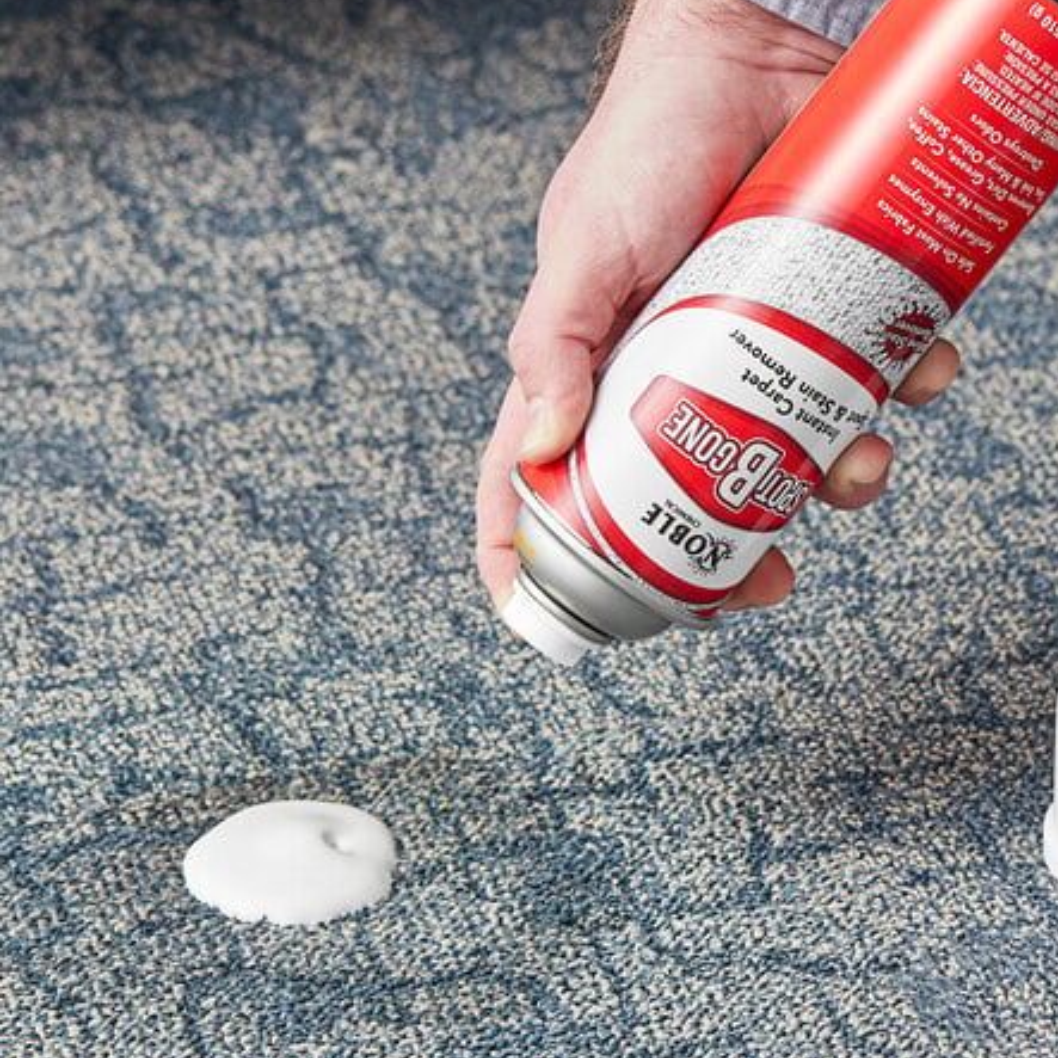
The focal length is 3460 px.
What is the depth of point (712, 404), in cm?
87.2
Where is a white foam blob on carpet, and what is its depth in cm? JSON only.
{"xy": [292, 863], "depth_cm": 94.8}
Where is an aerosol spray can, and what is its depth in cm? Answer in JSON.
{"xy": [820, 280], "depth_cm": 87.3}
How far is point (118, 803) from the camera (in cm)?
97.7
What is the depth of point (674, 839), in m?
0.96
